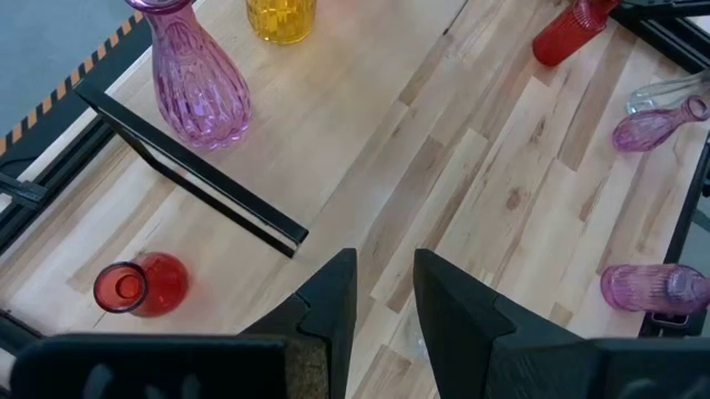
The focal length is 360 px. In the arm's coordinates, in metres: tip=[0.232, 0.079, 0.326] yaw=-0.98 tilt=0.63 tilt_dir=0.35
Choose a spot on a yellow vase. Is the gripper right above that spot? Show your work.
Yellow vase: pixel (280, 17)
Where the gripper would land: (318, 289)
Offset right in the picture ≈ -0.051 m
Offset up in the picture ≈ 0.218 m
Picture right, in the arm's axes = (cos(yaw), sin(yaw)) = (cos(-0.98), sin(-0.98)) = (0.557, -0.830)
Picture up, in the arm's axes = (-sin(yaw), cos(yaw)) = (0.830, 0.557)
Move = offset right × picture right + offset up × picture up = -0.051 × (0.557, -0.830) + 0.218 × (0.830, 0.557) = (0.153, 0.164) m
Goal = tip + move = (0.232, 0.079) + (0.153, 0.164) = (0.385, 0.243) m
Distance to move = √(0.153² + 0.164²) = 0.224 m
Lined up (within 0.02 m)? 0.224 ≥ 0.02, so no
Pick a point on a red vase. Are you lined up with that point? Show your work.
Red vase: pixel (141, 284)
Where the gripper would land: (318, 289)
Offset right in the picture ≈ -0.162 m
Offset up in the picture ≈ 0.000 m
Picture right, in the arm's axes = (cos(yaw), sin(yaw)) = (cos(-0.98), sin(-0.98)) = (0.557, -0.830)
Picture up, in the arm's axes = (-sin(yaw), cos(yaw)) = (0.830, 0.557)
Move = offset right × picture right + offset up × picture up = -0.162 × (0.557, -0.830) + 0.000 × (0.830, 0.557) = (-0.090, 0.134) m
Goal = tip + move = (0.232, 0.079) + (-0.090, 0.134) = (0.142, 0.213) m
Distance to move = √((-0.090)² + 0.134²) = 0.161 m
Lined up (within 0.02 m)? 0.161 ≥ 0.02, so no
